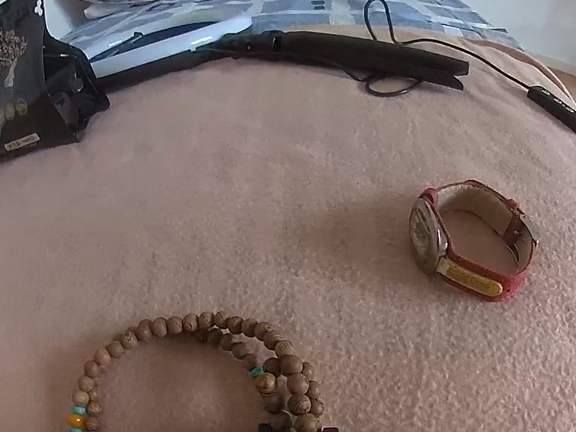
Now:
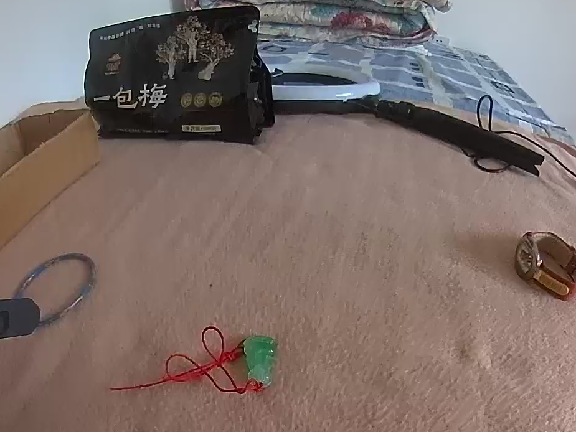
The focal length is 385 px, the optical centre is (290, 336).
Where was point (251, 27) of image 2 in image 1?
[38, 10]
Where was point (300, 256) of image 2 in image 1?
[70, 316]
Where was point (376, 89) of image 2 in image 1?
[242, 24]
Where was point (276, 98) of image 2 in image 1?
[112, 72]
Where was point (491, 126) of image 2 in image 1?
[396, 36]
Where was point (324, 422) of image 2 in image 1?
out of view
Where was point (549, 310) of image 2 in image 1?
[466, 330]
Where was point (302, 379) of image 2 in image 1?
out of view
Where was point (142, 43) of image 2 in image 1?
out of view
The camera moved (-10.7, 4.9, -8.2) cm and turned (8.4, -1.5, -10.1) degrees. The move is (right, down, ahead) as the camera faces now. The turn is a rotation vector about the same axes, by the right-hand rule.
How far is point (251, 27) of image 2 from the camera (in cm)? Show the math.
Same point in image 1: (38, 10)
Lens distortion: too large to triangulate
Estimated depth ≈ 28.4 cm
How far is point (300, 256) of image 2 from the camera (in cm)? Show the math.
Same point in image 1: (70, 316)
Lens distortion: too large to triangulate
Estimated depth ≈ 24.9 cm
